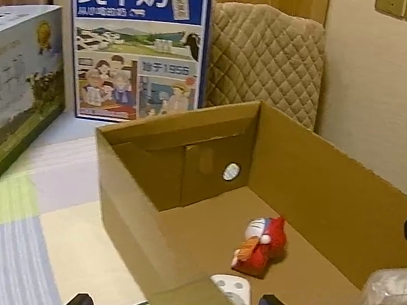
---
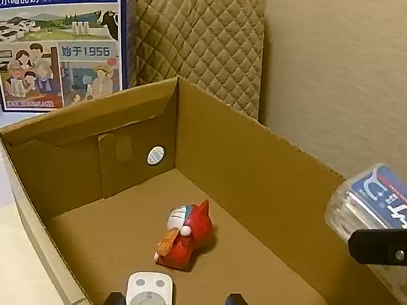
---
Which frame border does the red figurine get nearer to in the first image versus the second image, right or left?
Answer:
right
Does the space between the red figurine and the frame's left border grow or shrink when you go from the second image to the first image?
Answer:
grow
